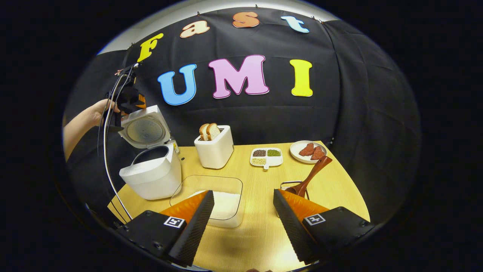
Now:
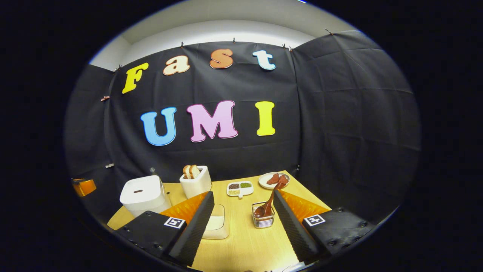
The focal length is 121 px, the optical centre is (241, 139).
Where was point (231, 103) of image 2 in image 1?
[261, 58]
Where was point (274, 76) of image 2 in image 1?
[309, 39]
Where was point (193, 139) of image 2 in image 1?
[215, 95]
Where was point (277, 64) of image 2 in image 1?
[310, 29]
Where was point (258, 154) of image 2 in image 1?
[291, 118]
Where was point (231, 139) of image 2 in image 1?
[261, 97]
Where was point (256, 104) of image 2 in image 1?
[291, 61]
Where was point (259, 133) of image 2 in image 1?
[294, 92]
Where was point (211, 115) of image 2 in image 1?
[237, 69]
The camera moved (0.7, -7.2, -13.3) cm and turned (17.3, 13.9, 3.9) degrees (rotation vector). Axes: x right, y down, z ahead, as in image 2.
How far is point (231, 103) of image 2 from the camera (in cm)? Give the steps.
In image 1: (261, 58)
Lens distortion: too large to triangulate
Depth by eye ≈ 88.8 cm
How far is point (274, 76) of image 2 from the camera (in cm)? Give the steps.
In image 1: (309, 39)
Lens distortion: too large to triangulate
Depth by eye ≈ 96.0 cm
